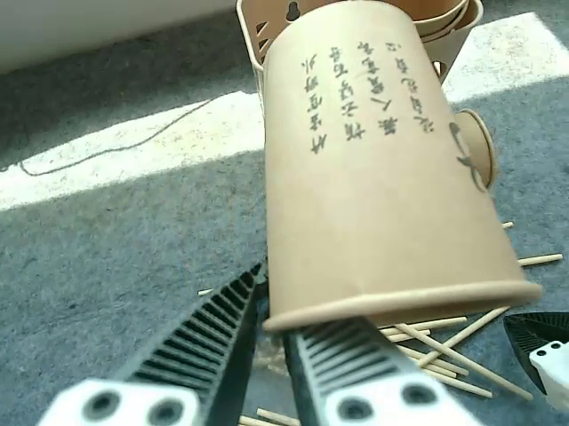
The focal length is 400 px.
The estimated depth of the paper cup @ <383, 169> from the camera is four inches.
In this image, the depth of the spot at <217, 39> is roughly eighteen inches.
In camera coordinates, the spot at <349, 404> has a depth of three inches.
